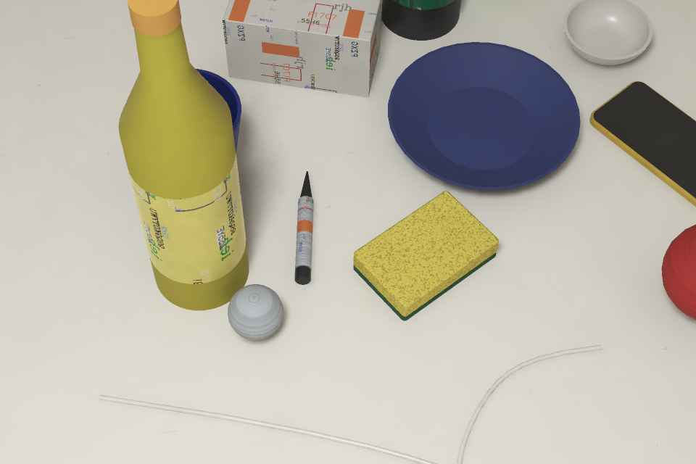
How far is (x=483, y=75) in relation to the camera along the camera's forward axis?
1.044 meters

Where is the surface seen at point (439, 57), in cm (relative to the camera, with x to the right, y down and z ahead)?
(8.2, -15.6, 103.9)

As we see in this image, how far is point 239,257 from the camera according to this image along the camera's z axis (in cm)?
89.1

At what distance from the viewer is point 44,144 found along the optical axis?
1007 mm

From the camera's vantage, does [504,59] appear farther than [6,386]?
Yes

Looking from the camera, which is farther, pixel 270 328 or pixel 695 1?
pixel 695 1

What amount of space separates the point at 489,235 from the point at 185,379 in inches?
10.41

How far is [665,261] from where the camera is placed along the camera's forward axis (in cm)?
89.2

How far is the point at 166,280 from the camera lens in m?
0.890

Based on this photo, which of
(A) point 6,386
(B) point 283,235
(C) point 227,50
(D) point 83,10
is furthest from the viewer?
(D) point 83,10

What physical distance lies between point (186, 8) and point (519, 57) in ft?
1.043

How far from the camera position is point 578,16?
1.079 meters

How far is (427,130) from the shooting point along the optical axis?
101.3 centimetres

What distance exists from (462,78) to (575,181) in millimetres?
142

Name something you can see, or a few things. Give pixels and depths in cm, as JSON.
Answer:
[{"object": "bowl", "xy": [607, 30], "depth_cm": 108.3}, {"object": "bottle", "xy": [183, 167], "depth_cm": 76.2}]

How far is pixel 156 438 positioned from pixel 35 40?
0.424 metres

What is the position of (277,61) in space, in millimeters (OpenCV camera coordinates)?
(-62, -150, 1021)

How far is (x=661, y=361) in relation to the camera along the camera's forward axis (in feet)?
2.927
